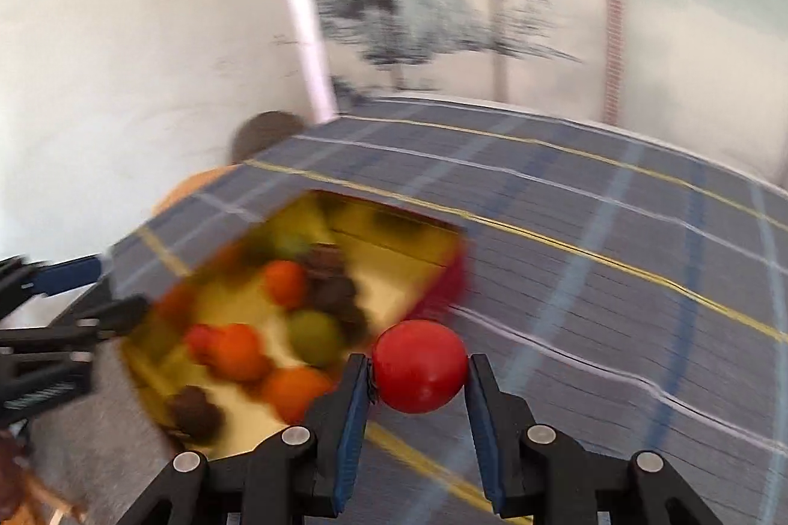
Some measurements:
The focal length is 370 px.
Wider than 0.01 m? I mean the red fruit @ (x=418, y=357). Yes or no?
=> yes
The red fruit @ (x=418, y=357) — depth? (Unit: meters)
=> 0.108 m
